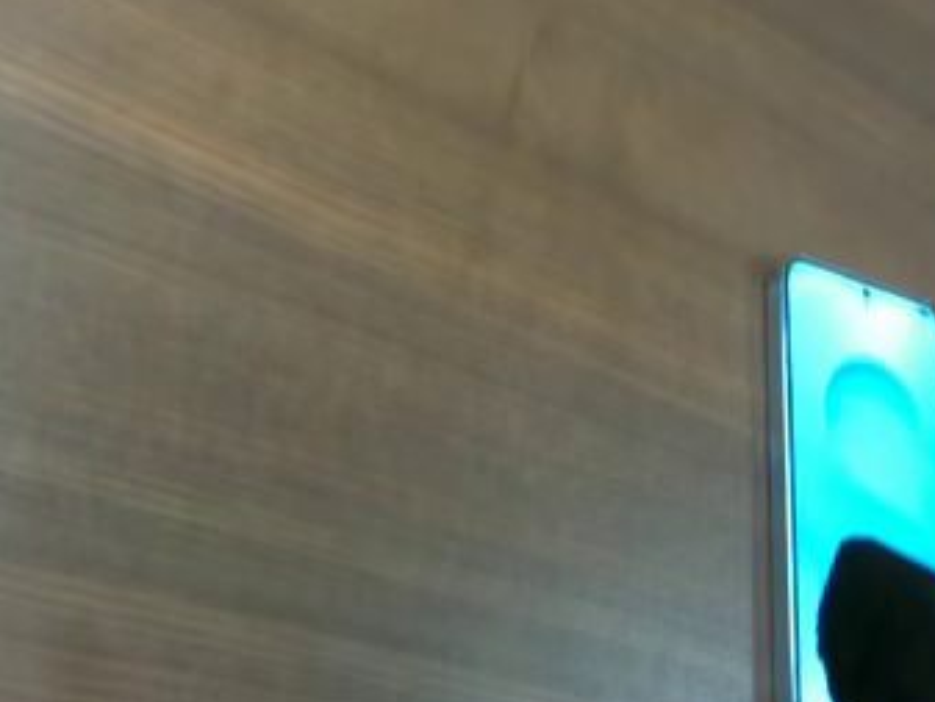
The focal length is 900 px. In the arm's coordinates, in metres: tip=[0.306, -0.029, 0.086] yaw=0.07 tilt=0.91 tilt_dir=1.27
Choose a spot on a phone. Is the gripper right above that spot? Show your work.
Phone: at (861, 439)
Going straight down, the gripper lands at: (179, 594)
Offset right in the image: about 0.197 m
Offset up in the image: about 0.045 m
Image right, in the arm's axes = (cos(yaw), sin(yaw)) = (cos(0.07), sin(0.07)) = (0.998, 0.070)
Image up, in the arm's axes = (-sin(yaw), cos(yaw)) = (-0.070, 0.998)
Move = offset right * image right + offset up * image up = 0.197 * (0.998, 0.070) + 0.045 * (-0.070, 0.998) = (0.193, 0.059) m
New position = tip + move = (0.306, -0.029) + (0.193, 0.059) = (0.499, 0.030) m
Distance to move = sqrt(0.193^2 + 0.059^2) = 0.202 m
Lined up (within 0.02 m)? 0.202 >= 0.02, so no
